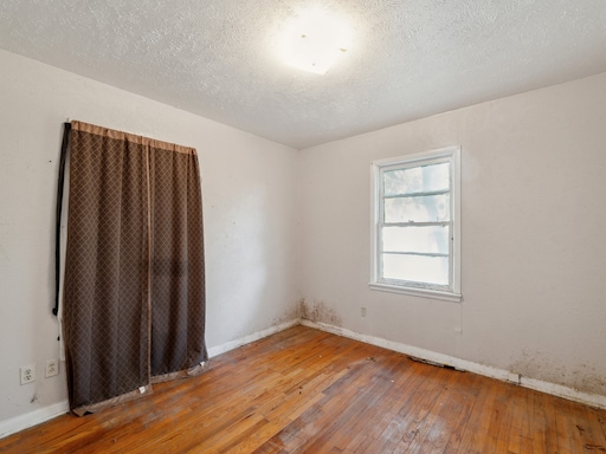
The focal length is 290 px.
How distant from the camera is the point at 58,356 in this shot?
2.09m

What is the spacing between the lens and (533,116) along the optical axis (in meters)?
2.32

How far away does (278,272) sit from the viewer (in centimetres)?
380

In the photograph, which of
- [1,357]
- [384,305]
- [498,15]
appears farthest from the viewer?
[384,305]

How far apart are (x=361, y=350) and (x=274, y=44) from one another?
2.95 metres

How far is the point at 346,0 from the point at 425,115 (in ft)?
5.74

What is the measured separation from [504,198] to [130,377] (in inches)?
136

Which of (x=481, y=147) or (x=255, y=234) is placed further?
(x=255, y=234)

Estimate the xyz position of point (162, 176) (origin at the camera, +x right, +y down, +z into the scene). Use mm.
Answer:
(-1245, -443, 2592)

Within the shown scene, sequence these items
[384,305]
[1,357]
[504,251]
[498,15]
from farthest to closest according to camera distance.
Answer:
[384,305] > [504,251] > [1,357] > [498,15]

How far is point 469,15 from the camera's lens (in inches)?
60.1

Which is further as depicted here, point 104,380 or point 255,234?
point 255,234

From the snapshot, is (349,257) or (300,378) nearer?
(300,378)

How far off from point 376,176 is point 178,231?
2.22 m

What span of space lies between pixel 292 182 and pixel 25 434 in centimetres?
335

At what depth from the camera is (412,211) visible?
310 cm

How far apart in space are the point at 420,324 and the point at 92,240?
9.91 ft

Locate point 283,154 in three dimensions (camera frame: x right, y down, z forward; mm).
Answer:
(-257, -979, 3893)

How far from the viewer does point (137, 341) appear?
2381 millimetres

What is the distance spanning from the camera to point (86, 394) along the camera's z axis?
6.84 feet

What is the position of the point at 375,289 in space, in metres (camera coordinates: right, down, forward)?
(0.85, 0.73, 3.27)

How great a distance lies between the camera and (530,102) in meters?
2.33

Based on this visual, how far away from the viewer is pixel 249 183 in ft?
11.2
